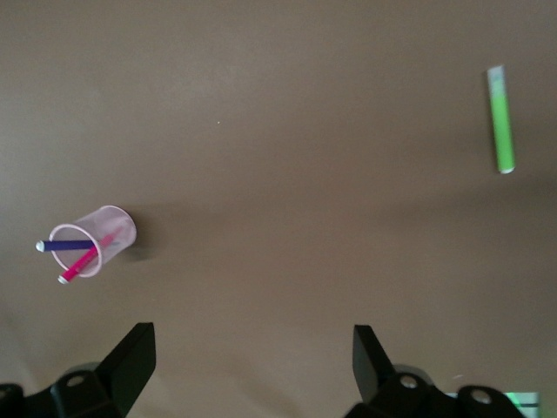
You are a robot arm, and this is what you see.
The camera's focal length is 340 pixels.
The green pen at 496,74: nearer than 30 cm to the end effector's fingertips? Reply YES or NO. NO
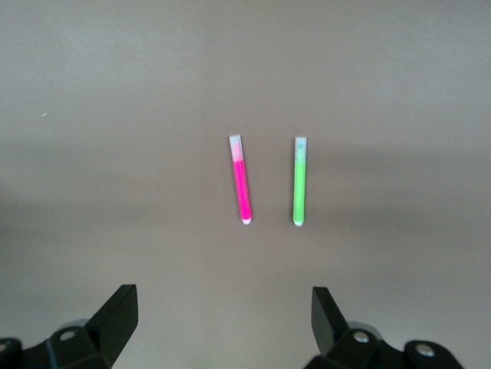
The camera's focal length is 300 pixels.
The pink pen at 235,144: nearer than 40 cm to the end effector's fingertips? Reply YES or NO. YES
